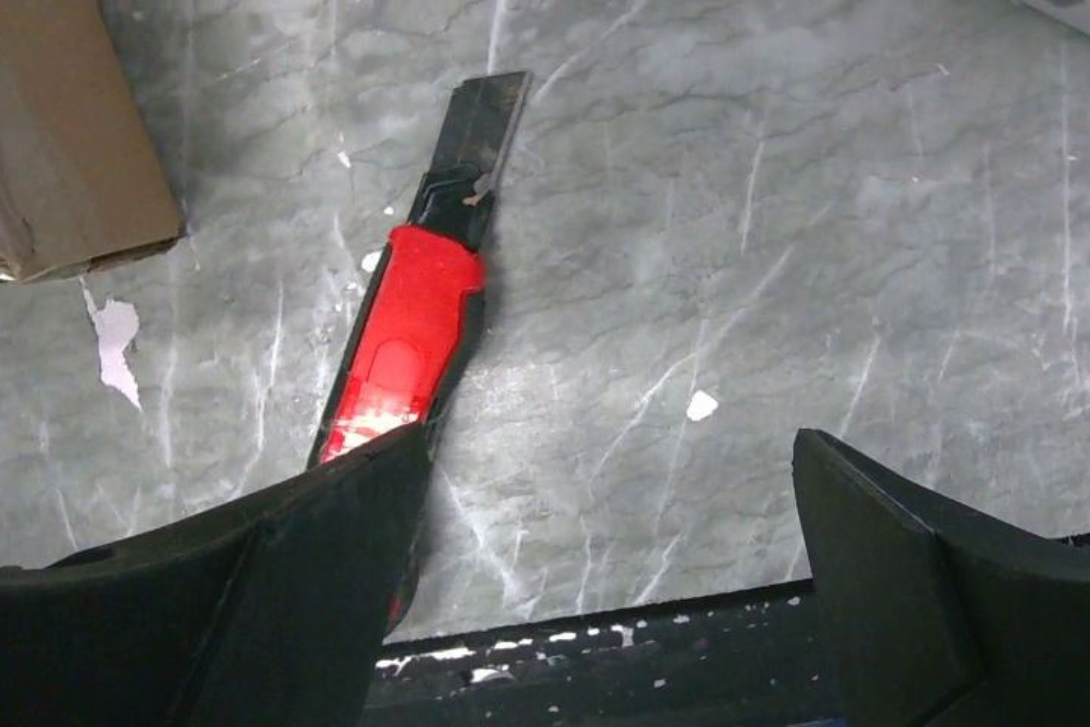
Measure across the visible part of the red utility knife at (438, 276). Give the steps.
Actual size ≈ 2.8 cm
Edge pixels: (382, 257), (482, 292)
Size in pixels = sqrt((482 - 382)^2 + (292 - 257)^2) = 106 px
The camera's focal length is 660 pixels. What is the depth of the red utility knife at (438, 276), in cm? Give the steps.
Distance from the camera = focal length * actual size / size in pixels = 660 * 2.8 / 106 = 17.4 cm
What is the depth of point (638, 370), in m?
0.203
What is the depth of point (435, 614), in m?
0.230
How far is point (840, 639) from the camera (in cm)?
11.4
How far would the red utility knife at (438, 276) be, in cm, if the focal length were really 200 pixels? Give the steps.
Distance from the camera = focal length * actual size / size in pixels = 200 * 2.8 / 106 = 5.3 cm
